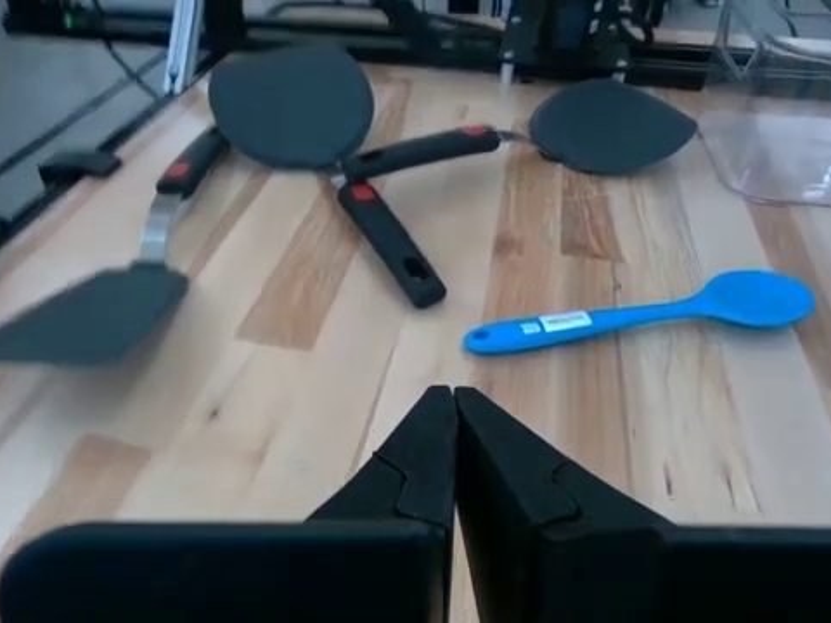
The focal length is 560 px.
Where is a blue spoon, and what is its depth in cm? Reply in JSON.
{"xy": [759, 300], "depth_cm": 31.5}
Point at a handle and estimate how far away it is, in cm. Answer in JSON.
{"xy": [362, 205], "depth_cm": 36.8}
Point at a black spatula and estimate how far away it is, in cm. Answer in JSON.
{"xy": [85, 326], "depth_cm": 27.8}
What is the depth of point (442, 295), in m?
0.326
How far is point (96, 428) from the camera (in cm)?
27.0
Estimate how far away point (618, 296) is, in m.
0.337
